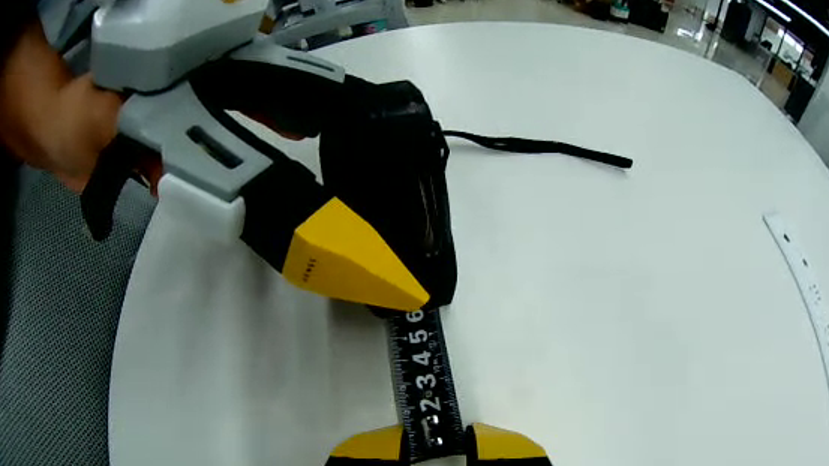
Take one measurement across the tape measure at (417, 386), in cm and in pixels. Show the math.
True span ≈ 2.2 cm
Edge pixels: (394, 391), (451, 379)
Span in the image = √((451 - 394)² + (391 - 379)²) = 58 px
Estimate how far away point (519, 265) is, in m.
0.163
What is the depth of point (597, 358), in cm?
13.5
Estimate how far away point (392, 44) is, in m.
0.344
